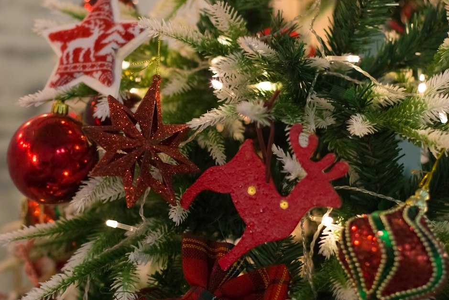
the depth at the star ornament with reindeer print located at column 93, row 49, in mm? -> 654mm
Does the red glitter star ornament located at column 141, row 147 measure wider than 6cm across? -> yes
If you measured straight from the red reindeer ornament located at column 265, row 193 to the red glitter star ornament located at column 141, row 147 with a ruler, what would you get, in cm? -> 10.6cm
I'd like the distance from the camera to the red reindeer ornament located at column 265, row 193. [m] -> 0.528m
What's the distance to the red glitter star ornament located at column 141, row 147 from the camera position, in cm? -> 57.4cm
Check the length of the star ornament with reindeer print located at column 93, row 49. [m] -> 0.098m
